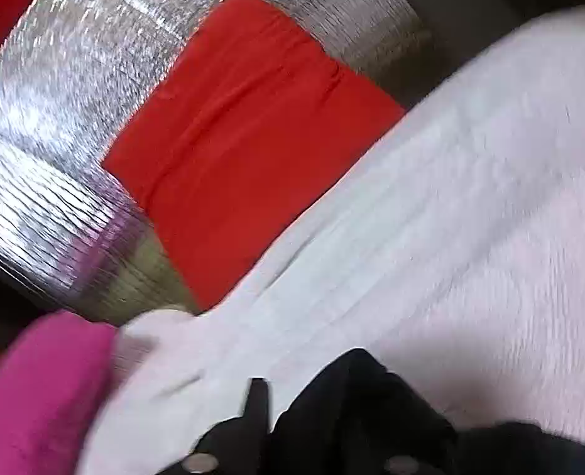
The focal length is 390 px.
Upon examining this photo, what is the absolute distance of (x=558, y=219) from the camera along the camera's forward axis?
0.569 ft

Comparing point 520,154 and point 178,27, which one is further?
point 178,27

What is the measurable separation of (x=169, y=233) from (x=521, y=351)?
518 mm

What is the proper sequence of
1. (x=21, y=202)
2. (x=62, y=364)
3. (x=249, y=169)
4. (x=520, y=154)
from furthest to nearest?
(x=21, y=202)
(x=249, y=169)
(x=62, y=364)
(x=520, y=154)

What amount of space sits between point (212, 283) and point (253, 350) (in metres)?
0.202

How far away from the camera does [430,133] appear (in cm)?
33.5

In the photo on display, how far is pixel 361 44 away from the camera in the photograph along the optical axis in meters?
0.603

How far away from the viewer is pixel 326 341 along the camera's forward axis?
0.852 ft

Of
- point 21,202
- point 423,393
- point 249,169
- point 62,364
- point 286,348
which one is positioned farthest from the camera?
point 21,202

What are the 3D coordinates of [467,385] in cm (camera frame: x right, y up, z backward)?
(8.2, -6.7, -15.9)

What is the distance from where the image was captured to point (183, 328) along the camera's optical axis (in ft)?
1.485

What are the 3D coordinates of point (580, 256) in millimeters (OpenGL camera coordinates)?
(139, -4, -151)

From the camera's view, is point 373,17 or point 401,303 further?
point 373,17

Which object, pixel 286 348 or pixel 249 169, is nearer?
pixel 286 348

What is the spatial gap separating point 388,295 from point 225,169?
0.339 metres

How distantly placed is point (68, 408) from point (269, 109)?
0.438m

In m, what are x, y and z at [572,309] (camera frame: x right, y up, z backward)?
(0.126, -0.028, -0.139)

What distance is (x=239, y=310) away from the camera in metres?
0.391

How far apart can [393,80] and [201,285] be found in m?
0.467

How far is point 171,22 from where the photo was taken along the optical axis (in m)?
0.565

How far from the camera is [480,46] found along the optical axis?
582 millimetres

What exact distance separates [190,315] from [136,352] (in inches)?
3.47

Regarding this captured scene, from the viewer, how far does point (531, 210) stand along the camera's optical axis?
0.630 ft
